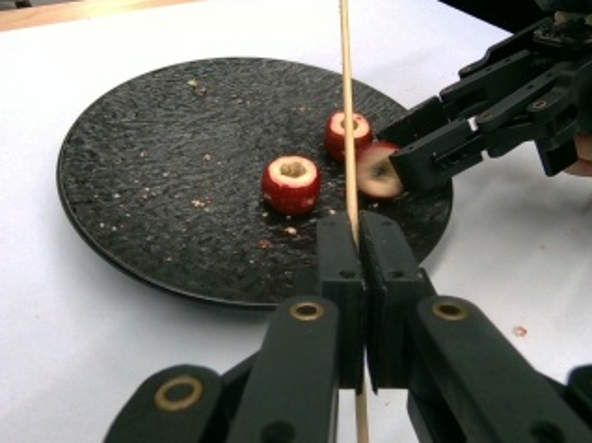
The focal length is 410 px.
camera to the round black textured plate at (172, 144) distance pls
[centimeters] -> 23.2
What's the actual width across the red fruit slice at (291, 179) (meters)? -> 0.028
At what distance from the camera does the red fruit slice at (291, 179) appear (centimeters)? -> 20.1
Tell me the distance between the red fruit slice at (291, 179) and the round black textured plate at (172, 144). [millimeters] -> 81
